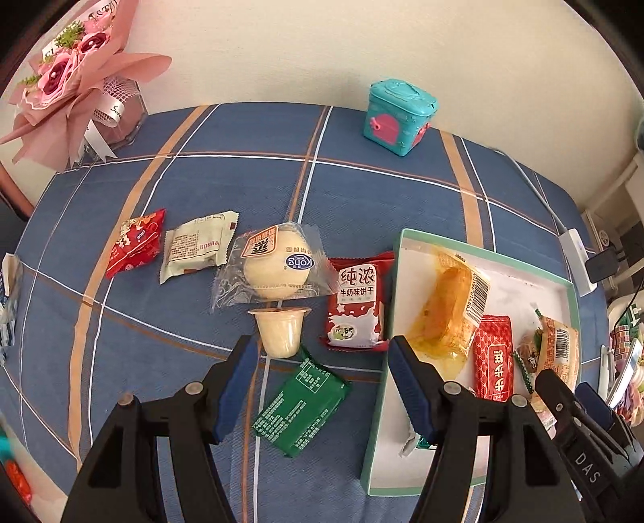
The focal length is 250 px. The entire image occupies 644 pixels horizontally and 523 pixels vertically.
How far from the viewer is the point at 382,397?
175mm

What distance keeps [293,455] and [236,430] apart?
0.059m

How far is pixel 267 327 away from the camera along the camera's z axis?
19.2 cm

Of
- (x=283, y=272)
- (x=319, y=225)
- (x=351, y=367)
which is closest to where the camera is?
(x=283, y=272)

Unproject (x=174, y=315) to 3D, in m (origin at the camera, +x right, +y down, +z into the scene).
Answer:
(-0.146, 0.038, 0.212)

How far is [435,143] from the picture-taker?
324 mm

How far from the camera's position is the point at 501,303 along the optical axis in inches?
9.30

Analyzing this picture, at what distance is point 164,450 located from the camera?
161 mm

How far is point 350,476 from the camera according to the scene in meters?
0.172

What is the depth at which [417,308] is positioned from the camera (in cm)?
22.6

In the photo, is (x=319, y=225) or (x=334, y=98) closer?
(x=319, y=225)

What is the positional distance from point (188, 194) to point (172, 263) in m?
0.097

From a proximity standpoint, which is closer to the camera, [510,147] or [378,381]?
[378,381]

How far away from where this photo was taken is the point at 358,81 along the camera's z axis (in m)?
0.298

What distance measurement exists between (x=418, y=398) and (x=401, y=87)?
339mm

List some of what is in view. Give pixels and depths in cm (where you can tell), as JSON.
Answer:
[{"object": "red milk biscuit pack", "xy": [356, 306], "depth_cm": 19.8}, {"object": "green packet", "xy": [300, 406], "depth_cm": 17.4}, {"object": "blue plaid counter", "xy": [201, 185], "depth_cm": 26.5}, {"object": "cream wrapper", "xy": [197, 250], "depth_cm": 22.0}, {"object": "clear-wrapped round bun", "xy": [278, 266]}, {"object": "small cream pudding cup", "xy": [281, 331], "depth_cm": 19.1}]

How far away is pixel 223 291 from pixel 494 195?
0.384m

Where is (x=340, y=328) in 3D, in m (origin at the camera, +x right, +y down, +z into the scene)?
(0.016, 0.042, 0.197)
